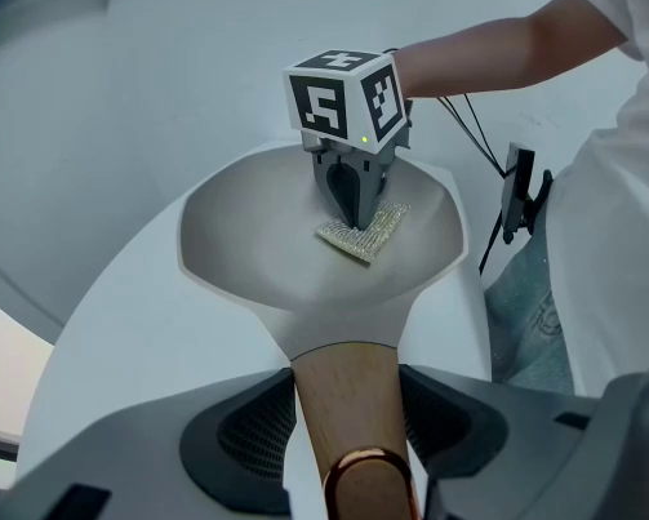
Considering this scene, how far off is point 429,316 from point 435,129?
54.2cm

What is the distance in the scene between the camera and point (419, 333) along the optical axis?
7.58 inches

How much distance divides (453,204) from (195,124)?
3.076ft

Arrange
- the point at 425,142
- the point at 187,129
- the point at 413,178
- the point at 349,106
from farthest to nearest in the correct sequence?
the point at 187,129 → the point at 425,142 → the point at 413,178 → the point at 349,106

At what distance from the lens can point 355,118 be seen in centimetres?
13.5

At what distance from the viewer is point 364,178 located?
215mm

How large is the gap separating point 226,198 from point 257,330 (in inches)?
7.02

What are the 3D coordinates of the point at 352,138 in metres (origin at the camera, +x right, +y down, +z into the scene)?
(0.023, -0.105, 0.153)

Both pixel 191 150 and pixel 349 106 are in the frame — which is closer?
pixel 349 106

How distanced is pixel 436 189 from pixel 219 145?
0.816 meters

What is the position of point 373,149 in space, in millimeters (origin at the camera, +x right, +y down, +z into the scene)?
(39, -93, 149)

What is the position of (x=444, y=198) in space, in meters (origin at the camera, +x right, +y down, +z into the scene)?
(0.145, -0.078, 0.209)

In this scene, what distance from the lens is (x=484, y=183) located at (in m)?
0.494

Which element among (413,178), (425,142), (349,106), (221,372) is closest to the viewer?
(349,106)

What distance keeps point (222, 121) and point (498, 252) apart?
4.014 ft

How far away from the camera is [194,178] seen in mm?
845

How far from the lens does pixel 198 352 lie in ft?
0.625

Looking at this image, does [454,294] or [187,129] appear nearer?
[454,294]

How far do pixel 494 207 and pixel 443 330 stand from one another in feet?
2.049

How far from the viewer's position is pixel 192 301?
0.232 meters

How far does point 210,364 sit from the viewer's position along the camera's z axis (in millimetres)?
183

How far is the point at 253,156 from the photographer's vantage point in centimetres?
26.4

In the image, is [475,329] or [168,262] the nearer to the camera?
[475,329]
